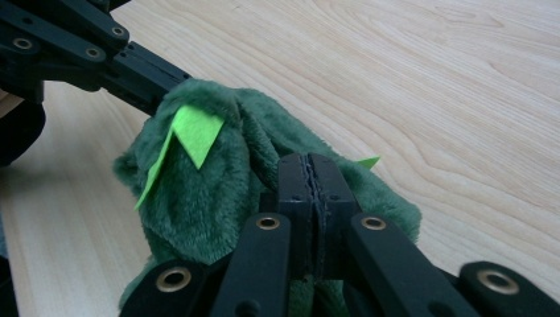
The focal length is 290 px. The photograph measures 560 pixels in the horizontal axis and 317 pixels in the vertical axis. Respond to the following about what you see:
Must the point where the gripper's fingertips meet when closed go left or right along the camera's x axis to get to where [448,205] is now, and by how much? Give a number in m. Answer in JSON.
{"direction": "right", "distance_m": 0.089}

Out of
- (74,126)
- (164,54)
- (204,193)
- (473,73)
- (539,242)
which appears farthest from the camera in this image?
(164,54)

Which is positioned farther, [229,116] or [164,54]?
[164,54]

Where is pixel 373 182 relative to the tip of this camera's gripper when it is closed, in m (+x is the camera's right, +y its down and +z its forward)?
(0.031, 0.004, 0.010)

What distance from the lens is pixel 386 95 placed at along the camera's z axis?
222mm

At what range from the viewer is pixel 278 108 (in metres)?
0.169

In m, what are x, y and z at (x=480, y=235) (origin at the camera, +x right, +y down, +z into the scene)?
(0.108, 0.042, 0.153)

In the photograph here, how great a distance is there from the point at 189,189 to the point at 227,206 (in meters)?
0.014

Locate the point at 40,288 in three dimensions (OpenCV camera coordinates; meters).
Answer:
(-0.154, 0.084, 0.184)

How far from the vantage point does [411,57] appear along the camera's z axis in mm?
242

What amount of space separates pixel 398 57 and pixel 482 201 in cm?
13.8

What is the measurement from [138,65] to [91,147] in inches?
6.40

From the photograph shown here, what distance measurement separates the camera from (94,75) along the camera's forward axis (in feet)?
0.415

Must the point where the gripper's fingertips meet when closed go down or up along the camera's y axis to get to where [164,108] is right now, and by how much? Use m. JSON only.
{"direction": "up", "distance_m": 0.026}

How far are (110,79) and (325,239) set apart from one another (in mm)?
117

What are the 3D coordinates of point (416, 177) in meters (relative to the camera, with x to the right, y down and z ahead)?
(0.086, 0.012, 0.179)

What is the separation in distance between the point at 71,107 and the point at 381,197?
12.44 inches

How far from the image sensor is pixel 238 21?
1.076 feet

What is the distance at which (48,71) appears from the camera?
118 millimetres

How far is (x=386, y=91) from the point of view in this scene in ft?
0.737

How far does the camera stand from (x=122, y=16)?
1.297 feet

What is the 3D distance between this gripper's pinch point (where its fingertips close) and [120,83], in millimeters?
92

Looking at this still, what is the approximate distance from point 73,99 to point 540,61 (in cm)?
42.2

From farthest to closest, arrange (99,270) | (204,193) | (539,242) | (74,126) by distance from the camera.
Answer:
(74,126) > (99,270) > (539,242) > (204,193)

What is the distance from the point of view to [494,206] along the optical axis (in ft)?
0.527

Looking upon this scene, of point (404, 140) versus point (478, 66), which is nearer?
point (404, 140)

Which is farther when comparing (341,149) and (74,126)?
(74,126)
